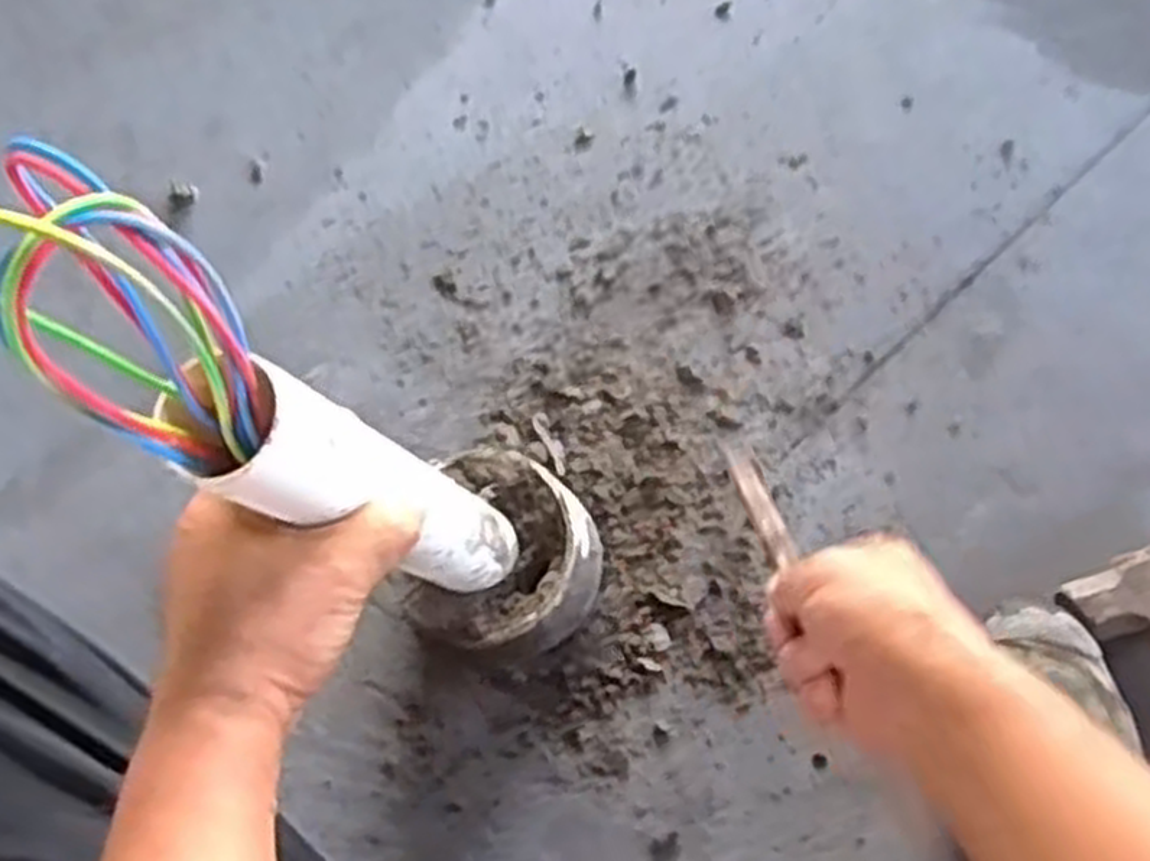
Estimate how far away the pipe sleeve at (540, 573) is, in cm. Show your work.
Opposite edges: (500, 448), (500, 661)
Physical size ≈ 12.5 cm
Apparent size = 661 - 448 = 213 px
Focal length ≈ 1150 px
Depth = focal length · physical size / apparent size = 1150 · 12.5 / 213 = 67.5 cm
